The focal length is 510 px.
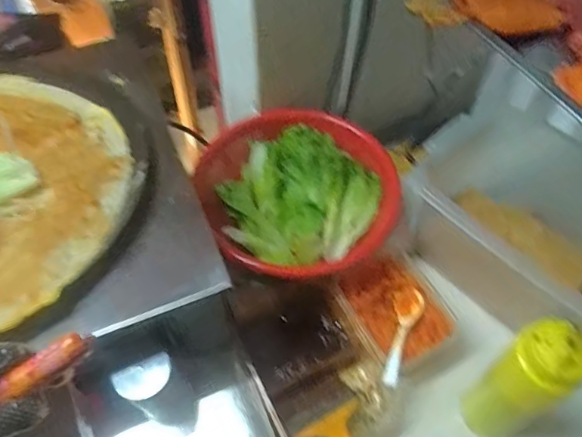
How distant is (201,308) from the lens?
621 mm

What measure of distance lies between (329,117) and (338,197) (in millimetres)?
129

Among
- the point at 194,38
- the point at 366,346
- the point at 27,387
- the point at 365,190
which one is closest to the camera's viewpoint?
the point at 27,387

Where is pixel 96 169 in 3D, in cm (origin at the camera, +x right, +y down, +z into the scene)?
(-22.0, -5.5, 57.2)

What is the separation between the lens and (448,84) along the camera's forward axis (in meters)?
0.82

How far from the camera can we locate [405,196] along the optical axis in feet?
2.24

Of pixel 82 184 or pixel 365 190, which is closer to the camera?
pixel 82 184

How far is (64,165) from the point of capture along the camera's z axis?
573mm

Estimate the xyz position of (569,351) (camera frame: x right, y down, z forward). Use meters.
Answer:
(0.238, 0.113, 0.433)

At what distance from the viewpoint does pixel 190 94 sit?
124.9 centimetres

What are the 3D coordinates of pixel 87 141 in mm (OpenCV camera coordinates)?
(-241, -91, 599)

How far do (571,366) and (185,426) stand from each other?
430 millimetres

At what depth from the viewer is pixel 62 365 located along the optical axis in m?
0.35

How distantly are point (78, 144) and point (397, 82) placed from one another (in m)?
0.60

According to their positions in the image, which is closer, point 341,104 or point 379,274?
point 379,274

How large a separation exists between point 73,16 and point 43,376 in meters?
1.11

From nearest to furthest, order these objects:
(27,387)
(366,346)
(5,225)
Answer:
(27,387) < (5,225) < (366,346)

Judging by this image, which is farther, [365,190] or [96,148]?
[365,190]

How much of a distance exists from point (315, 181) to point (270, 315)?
0.21m

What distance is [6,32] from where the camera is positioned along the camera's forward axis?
2.526 feet

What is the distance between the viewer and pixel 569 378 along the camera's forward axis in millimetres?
448

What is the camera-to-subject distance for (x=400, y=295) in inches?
27.31

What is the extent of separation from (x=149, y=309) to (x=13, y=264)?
14.0 cm
